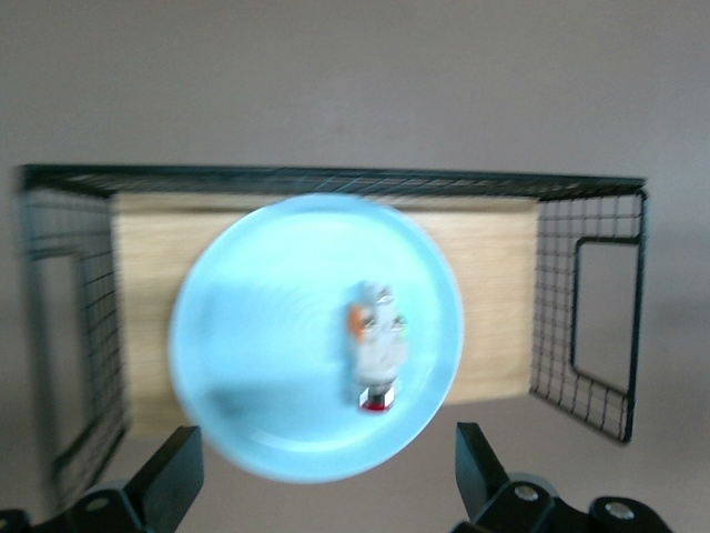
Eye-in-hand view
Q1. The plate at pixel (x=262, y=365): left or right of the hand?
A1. left

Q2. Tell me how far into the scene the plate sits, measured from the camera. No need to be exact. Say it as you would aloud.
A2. twelve inches

